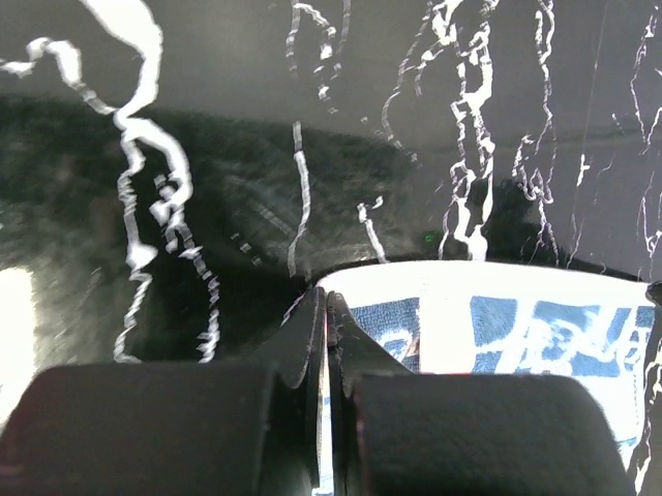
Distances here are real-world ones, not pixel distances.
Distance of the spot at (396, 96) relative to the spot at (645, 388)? around 0.273 meters
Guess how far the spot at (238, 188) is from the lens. around 0.136 meters
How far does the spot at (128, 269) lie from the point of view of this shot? around 0.126 meters
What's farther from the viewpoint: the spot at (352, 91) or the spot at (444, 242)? the spot at (444, 242)
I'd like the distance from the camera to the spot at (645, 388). around 0.276 meters
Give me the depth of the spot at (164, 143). around 0.125 meters
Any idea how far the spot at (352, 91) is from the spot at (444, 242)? around 0.076 meters
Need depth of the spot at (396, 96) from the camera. around 0.157 meters
